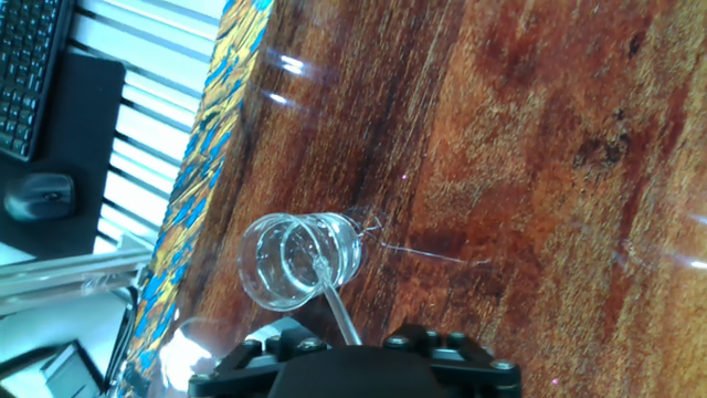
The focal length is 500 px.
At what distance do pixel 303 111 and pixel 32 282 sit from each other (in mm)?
288

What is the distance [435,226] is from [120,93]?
40.5 cm

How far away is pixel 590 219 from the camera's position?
418 millimetres

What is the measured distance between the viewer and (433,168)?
1.520ft

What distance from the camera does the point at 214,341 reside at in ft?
1.815

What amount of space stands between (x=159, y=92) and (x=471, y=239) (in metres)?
0.385

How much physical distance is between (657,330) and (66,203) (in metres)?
0.634

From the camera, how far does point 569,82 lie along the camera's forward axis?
422 mm

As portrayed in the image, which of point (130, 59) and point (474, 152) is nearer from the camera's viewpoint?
point (474, 152)

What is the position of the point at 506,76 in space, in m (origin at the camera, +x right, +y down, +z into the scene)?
(0.130, -0.113, 0.439)

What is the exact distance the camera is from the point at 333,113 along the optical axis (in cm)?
49.7

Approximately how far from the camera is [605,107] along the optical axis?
413mm

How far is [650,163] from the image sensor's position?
1.321ft

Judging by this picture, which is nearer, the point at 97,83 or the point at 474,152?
the point at 474,152

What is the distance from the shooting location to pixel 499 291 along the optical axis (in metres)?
0.446

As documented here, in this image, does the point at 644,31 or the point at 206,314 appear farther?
the point at 206,314

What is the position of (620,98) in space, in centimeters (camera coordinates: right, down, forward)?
(21.4, -8.7, 40.9)

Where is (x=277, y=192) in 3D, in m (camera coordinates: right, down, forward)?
(-0.084, -0.014, 0.522)

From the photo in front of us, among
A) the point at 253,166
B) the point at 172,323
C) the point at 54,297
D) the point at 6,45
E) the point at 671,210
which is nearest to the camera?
the point at 671,210

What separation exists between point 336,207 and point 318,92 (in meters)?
0.117

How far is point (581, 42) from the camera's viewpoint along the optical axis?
41.8cm

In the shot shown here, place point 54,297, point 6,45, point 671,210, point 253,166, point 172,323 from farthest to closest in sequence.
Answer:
point 6,45 > point 172,323 > point 253,166 > point 54,297 > point 671,210

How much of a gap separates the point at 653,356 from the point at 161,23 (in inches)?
23.25
